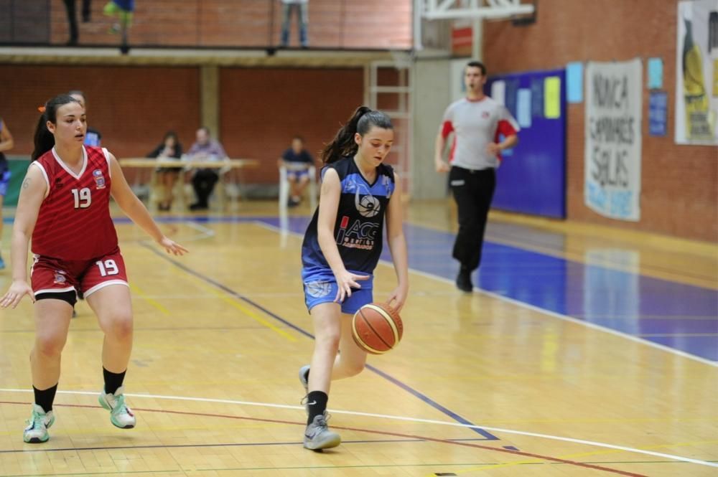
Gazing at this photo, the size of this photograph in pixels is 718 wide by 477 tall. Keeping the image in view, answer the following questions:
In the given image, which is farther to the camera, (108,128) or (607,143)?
(108,128)

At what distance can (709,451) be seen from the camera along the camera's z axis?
5672 millimetres

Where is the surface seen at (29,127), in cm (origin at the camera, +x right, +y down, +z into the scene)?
(-739, -250, 2639)

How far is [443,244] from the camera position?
647 inches

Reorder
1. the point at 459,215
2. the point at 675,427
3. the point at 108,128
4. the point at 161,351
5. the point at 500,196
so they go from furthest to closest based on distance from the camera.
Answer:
the point at 108,128, the point at 500,196, the point at 459,215, the point at 161,351, the point at 675,427

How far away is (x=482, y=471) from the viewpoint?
5.24 m

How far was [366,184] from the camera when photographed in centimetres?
585

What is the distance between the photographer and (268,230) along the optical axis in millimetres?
18359

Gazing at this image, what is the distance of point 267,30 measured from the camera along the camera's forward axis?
27.8 m

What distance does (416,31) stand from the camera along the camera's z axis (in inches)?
978

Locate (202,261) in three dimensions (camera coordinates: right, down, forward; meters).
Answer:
(-1.87, 0.27, 13.97)

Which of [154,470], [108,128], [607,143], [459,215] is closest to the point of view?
[154,470]

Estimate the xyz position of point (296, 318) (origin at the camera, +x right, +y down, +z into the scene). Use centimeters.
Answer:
(-53, 68, 988)

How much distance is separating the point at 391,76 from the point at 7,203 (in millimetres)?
9573

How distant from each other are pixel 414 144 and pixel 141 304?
16.1m

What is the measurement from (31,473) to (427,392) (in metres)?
2.64

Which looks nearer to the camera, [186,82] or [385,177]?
[385,177]

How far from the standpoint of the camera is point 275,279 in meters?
12.4

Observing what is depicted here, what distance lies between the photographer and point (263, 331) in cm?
918

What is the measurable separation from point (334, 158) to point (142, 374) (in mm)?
2309

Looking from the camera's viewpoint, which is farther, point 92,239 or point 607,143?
point 607,143

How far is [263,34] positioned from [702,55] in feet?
45.6

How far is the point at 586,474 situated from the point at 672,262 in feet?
31.7
